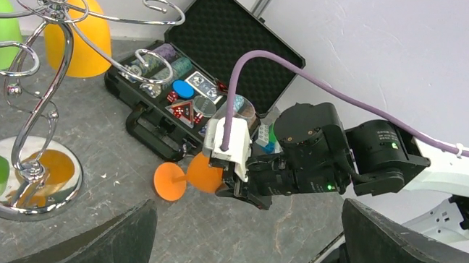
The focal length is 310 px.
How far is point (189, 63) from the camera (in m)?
0.763
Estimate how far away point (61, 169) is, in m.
0.505
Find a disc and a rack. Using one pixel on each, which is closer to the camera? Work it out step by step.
Disc: pixel (170, 189), depth ≈ 59.5 cm
Rack: pixel (25, 191), depth ≈ 45.7 cm
Compare the depths: 45.7 < 59.5
Closer: rack
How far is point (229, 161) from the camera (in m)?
0.353
